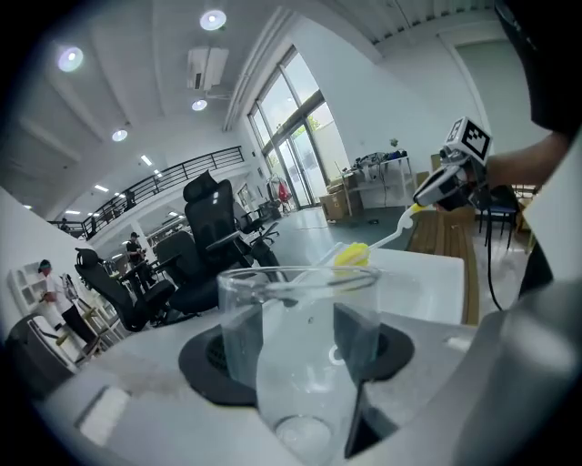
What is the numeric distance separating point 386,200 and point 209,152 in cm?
619.6

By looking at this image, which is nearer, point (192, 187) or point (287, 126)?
point (192, 187)

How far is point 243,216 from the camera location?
2249 millimetres

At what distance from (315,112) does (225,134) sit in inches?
169.54

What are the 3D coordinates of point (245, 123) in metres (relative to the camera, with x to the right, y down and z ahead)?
(-1.879, -4.326, 4.091)

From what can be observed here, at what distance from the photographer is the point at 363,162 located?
1559 mm

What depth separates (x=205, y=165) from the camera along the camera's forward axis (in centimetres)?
444.7

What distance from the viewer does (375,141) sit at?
5.947 ft

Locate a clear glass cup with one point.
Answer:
(297, 355)

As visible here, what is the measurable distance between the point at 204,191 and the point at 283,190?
3.57 metres

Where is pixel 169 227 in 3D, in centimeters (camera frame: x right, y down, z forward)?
(-508.3, -42.3, 436.2)

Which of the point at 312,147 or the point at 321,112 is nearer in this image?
the point at 321,112

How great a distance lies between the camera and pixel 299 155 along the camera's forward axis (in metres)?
3.58

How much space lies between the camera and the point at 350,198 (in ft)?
7.61

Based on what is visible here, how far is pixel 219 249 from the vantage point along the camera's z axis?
3.188ft

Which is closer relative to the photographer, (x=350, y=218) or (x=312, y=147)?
(x=350, y=218)

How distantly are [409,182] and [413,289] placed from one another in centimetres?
210.2

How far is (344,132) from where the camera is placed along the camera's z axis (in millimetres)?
2093
